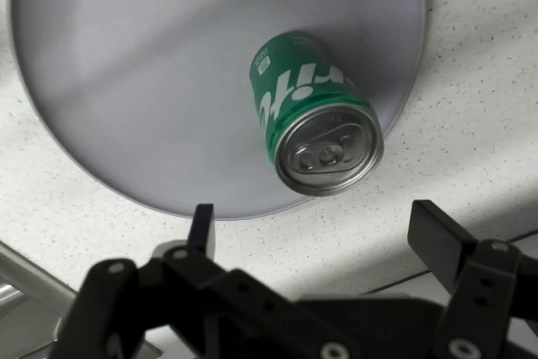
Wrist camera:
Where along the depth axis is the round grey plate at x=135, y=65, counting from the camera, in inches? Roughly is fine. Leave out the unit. 10
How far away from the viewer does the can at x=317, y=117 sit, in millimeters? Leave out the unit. 165
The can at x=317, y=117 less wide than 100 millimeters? Yes.
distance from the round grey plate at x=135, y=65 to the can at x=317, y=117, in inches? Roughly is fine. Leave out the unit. 6
